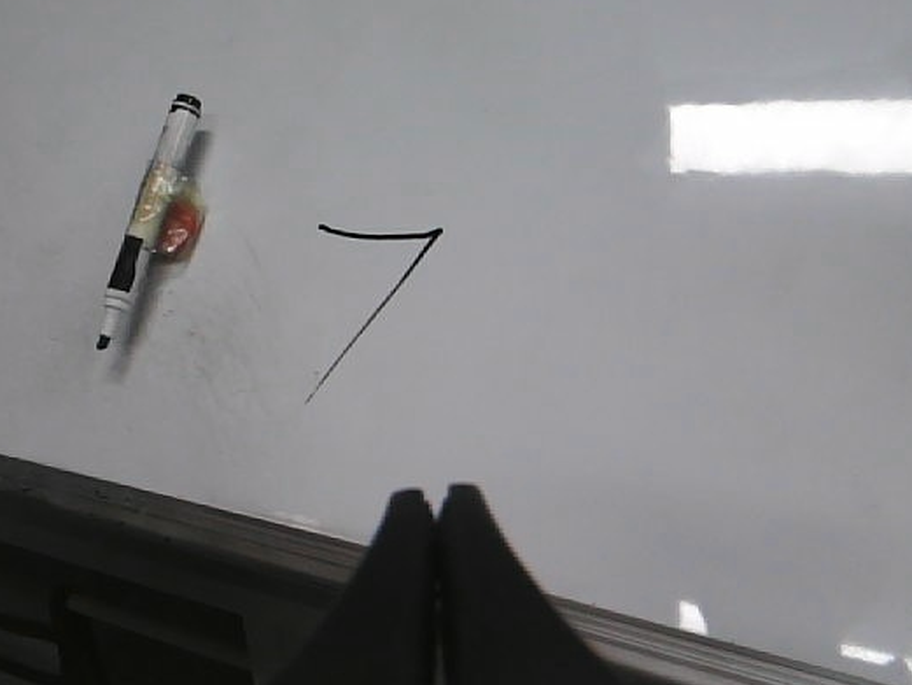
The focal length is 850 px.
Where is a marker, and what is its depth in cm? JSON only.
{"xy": [177, 134], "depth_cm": 44.2}
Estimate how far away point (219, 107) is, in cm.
46.5
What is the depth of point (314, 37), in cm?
45.4
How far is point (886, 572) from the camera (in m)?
0.290
